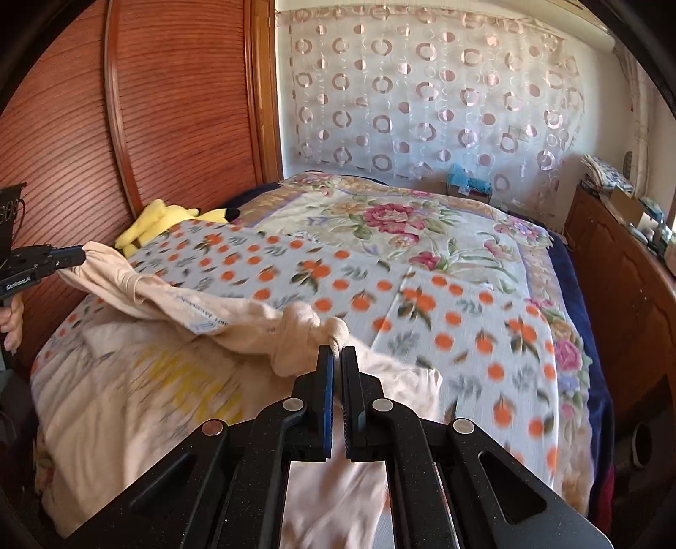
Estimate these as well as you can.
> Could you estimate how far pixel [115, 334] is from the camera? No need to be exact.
201 mm.
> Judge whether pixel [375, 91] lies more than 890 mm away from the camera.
Yes.
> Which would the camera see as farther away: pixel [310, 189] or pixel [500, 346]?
Pixel [310, 189].
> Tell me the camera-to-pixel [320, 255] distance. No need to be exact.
297 mm.
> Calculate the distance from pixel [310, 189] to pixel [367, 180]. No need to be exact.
319 mm.
